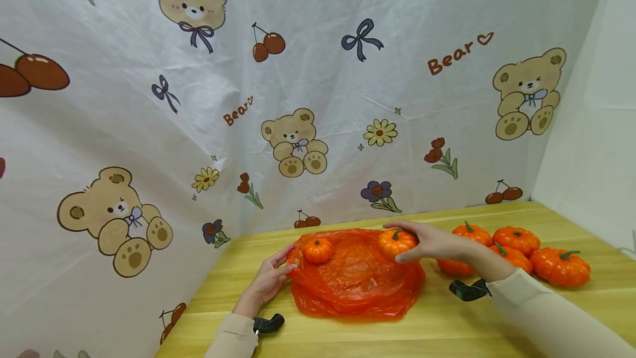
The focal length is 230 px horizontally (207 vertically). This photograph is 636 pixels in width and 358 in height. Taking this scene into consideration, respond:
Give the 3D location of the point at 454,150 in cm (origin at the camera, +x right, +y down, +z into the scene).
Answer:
(39.1, -9.0, 65.6)

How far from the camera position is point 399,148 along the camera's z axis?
0.67m

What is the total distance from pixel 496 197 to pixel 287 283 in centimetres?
67.4

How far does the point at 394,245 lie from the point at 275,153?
44.2cm

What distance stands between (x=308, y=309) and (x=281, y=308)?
76 mm

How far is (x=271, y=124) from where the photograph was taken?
67.4 cm

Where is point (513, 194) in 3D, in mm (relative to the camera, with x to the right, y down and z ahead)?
(595, 51, 700)

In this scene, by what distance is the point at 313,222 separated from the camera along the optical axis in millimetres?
823

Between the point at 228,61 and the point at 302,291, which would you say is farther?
the point at 228,61

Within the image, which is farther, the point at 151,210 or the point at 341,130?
the point at 341,130

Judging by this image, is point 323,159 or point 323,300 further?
point 323,159

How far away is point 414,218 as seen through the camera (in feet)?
2.35

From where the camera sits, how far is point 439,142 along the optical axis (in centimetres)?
65.4

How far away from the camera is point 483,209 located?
694 millimetres

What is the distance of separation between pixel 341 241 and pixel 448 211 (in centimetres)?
35.1

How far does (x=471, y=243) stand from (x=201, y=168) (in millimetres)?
645

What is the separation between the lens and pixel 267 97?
2.118 feet

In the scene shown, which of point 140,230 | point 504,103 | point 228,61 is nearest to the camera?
point 140,230

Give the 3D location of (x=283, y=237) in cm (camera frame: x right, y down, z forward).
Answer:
(-11.0, 22.5, 80.3)

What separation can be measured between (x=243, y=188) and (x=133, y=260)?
405 mm

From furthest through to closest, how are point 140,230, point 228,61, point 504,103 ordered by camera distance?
point 228,61, point 504,103, point 140,230

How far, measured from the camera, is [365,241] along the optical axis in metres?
0.69

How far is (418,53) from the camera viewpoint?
554 mm
